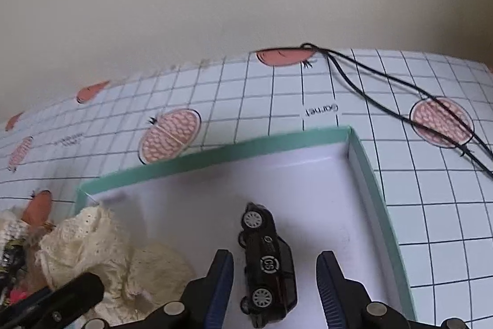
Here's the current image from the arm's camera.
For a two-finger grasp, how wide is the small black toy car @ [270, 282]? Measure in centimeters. Probably around 2.4 centimeters.
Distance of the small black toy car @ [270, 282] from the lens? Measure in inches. The depth is 4.9 inches.
